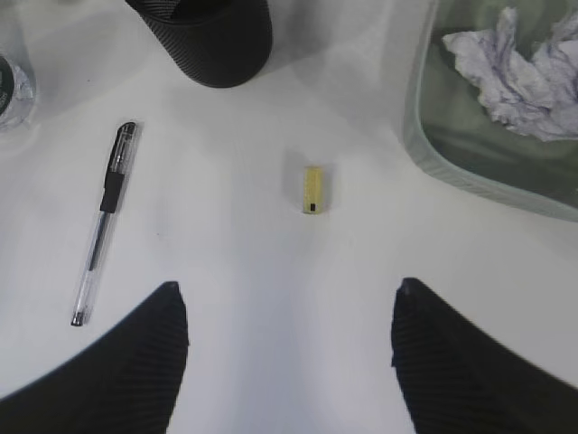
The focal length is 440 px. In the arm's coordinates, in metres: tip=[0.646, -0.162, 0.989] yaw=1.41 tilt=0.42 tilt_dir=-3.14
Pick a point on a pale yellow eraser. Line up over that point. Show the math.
Pale yellow eraser: at (313, 189)
Going straight down, the gripper lands at: (300, 230)
Gap right in the picture ≈ 0.009 m
Gap up in the picture ≈ 0.031 m
Picture right, in the arm's axes = (cos(yaw), sin(yaw)) = (cos(1.41), sin(1.41)) = (0.160, 0.987)
Picture up, in the arm's axes = (-sin(yaw), cos(yaw)) = (-0.987, 0.160)
Move = gap right × picture right + gap up × picture up = 0.009 × (0.160, 0.987) + 0.031 × (-0.987, 0.160) = (-0.029, 0.014) m
Target = tip + move = (0.646, -0.162) + (-0.029, 0.014) = (0.617, -0.148) m
Distance to move = √((-0.029)² + 0.014²) = 0.032 m
Already lined up (within 0.02 m)? 0.032 ≥ 0.02, so no
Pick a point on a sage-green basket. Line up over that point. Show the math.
Sage-green basket: at (488, 154)
Going straight down, the gripper lands at: (300, 230)
Gap right in the picture ≈ 0.134 m
Gap up in the picture ≈ 0.055 m
Picture right, in the arm's axes = (cos(yaw), sin(yaw)) = (cos(1.41), sin(1.41)) = (0.160, 0.987)
Picture up, in the arm's axes = (-sin(yaw), cos(yaw)) = (-0.987, 0.160)
Move = gap right × picture right + gap up × picture up = 0.134 × (0.160, 0.987) + 0.055 × (-0.987, 0.160) = (-0.033, 0.141) m
Target = tip + move = (0.646, -0.162) + (-0.033, 0.141) = (0.613, -0.021) m
Distance to move = √((-0.033)² + 0.141²) = 0.145 m
Already lined up (within 0.02 m)? 0.145 ≥ 0.02, so no
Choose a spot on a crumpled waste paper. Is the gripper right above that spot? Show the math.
Crumpled waste paper: at (524, 73)
Going straight down, the gripper lands at: (300, 230)
Gap right in the picture ≈ 0.146 m
Gap up in the picture ≈ 0.105 m
Picture right, in the arm's axes = (cos(yaw), sin(yaw)) = (cos(1.41), sin(1.41)) = (0.160, 0.987)
Picture up, in the arm's axes = (-sin(yaw), cos(yaw)) = (-0.987, 0.160)
Move = gap right × picture right + gap up × picture up = 0.146 × (0.160, 0.987) + 0.105 × (-0.987, 0.160) = (-0.080, 0.161) m
Target = tip + move = (0.646, -0.162) + (-0.080, 0.161) = (0.566, -0.001) m
Distance to move = √((-0.080)² + 0.161²) = 0.180 m
Lined up (within 0.02 m)? 0.180 ≥ 0.02, so no
